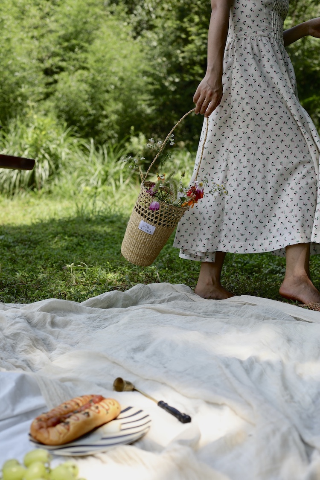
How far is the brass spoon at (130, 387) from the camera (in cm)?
150.8
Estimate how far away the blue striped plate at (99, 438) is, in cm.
126.0
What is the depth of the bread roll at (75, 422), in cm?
125.3
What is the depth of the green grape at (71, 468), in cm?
106.2
